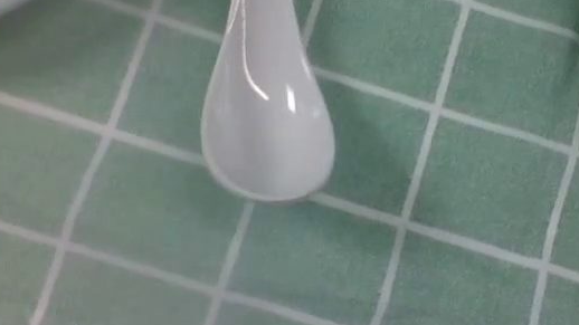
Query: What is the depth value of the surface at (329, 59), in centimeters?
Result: 33.2 cm
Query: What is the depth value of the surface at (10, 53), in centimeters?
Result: 32.7 cm
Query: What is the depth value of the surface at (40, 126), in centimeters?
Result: 32.2 cm
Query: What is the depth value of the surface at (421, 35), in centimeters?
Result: 33.6 cm
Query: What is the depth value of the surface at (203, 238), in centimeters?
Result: 31.8 cm
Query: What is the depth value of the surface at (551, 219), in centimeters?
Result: 32.5 cm
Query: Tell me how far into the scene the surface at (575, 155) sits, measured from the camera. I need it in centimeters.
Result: 32.9 cm
